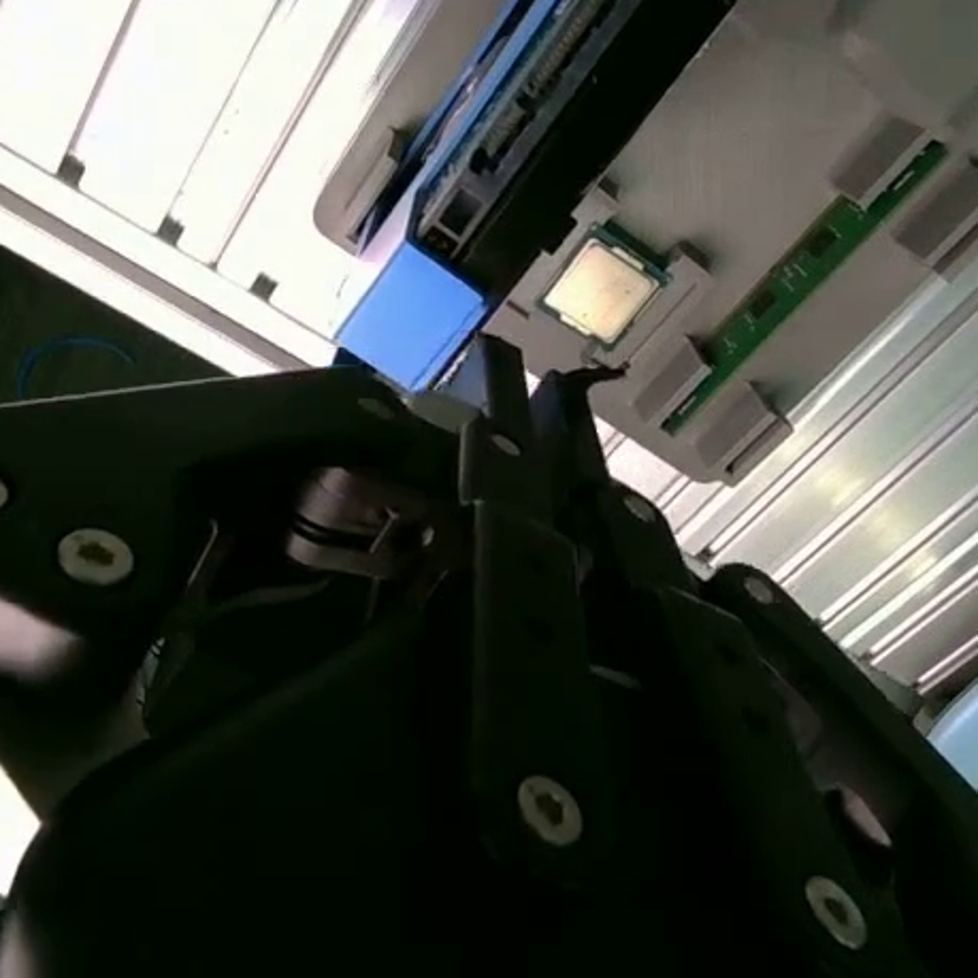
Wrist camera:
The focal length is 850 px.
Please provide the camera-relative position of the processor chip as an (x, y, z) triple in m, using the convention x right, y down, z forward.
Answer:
0.054, -0.065, 0.311
